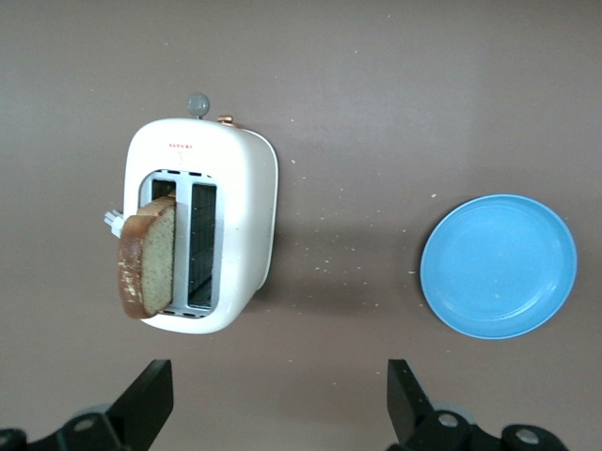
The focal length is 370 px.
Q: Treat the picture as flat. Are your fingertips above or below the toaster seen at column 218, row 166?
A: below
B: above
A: A
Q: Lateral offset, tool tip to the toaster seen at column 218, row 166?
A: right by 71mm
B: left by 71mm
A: B
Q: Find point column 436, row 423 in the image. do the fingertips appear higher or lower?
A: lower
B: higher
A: B
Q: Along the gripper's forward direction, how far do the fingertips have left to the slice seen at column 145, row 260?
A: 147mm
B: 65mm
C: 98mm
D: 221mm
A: A
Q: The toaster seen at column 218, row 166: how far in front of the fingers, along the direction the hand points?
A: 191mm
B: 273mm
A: A
